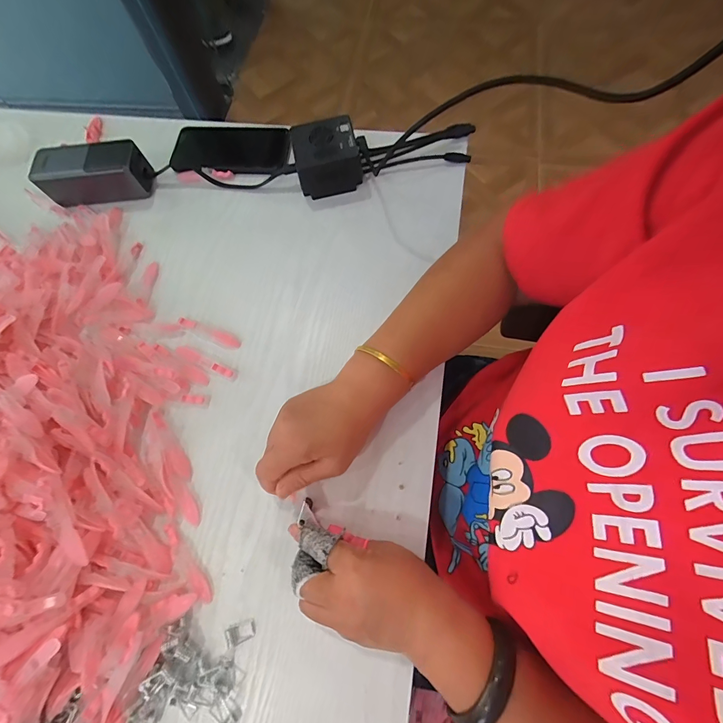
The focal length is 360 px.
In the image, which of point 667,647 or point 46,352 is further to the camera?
point 46,352

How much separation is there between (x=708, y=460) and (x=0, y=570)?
1.624 ft

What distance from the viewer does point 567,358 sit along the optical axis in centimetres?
26.0

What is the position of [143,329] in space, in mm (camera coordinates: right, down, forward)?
(-247, -36, 411)

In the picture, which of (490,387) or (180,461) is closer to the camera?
(180,461)

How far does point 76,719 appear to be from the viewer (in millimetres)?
284

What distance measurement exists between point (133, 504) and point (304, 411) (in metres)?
0.183

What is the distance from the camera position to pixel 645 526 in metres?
0.212

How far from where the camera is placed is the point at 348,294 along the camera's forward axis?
1.359 ft

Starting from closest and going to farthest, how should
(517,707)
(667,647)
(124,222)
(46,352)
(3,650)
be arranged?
(667,647) < (517,707) < (3,650) < (46,352) < (124,222)

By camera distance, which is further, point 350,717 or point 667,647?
point 350,717

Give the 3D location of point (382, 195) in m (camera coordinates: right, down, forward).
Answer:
(0.027, -0.210, 0.457)

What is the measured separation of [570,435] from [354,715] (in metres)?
0.276

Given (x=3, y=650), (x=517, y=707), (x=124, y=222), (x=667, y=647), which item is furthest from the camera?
(x=124, y=222)

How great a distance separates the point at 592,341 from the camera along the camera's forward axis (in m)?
0.248

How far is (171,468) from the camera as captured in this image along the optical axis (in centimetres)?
35.5

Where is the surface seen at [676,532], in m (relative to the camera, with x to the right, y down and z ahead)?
(0.174, 0.094, 0.200)

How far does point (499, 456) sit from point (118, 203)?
21.87 inches

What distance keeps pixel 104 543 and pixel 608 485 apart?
0.407 m

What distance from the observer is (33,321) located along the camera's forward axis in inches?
15.54

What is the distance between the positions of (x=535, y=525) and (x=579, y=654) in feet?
0.234

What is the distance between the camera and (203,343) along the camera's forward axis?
409mm

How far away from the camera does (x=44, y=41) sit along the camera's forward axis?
1469 mm
